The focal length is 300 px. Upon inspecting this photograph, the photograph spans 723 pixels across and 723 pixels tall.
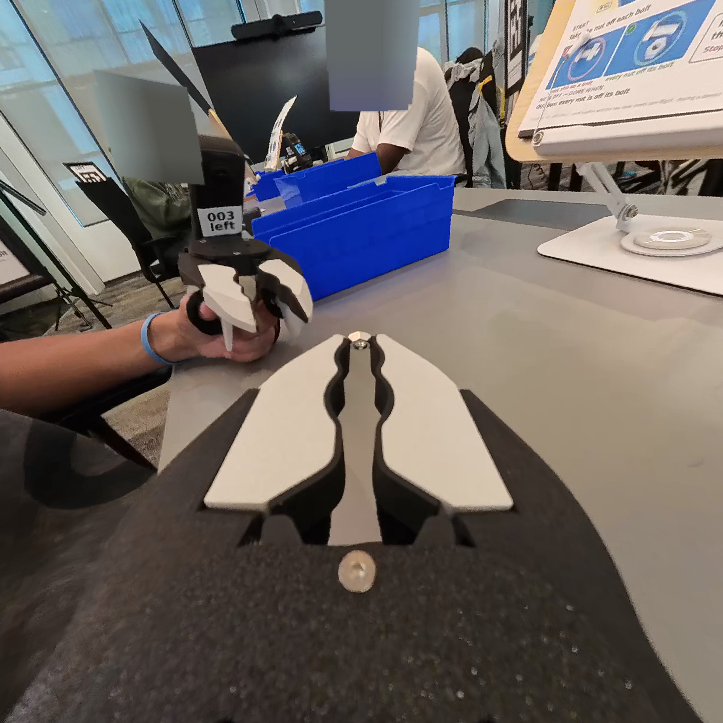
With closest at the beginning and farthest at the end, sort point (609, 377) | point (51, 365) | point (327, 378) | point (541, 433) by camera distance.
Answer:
point (327, 378) → point (541, 433) → point (609, 377) → point (51, 365)

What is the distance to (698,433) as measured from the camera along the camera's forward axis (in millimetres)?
175

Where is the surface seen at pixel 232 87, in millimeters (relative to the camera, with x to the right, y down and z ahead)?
(-1288, -2736, 3030)

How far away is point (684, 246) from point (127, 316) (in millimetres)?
3805

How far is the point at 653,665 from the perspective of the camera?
1.70 inches

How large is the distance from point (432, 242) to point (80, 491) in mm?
504

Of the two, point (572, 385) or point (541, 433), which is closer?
point (541, 433)

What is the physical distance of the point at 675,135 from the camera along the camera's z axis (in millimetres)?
226

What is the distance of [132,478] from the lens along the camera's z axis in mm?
285

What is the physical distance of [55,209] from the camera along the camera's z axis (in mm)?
3796

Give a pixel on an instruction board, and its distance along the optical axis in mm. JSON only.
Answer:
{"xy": [626, 78], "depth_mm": 266}

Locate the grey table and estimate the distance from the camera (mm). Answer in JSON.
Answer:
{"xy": [508, 371], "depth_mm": 248}

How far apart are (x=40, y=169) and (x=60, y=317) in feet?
6.164

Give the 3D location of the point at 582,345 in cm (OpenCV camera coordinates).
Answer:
(18.5, -1.3, 25.4)

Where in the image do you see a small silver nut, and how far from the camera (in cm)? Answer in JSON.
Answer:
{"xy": [359, 336], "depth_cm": 13.8}

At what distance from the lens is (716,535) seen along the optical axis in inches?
5.42

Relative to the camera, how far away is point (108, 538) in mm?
236

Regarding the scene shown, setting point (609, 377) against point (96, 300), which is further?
point (96, 300)

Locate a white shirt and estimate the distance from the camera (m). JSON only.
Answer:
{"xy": [414, 141], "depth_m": 1.165}

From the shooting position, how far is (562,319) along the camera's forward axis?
0.942 ft

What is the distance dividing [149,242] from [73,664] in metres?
2.465
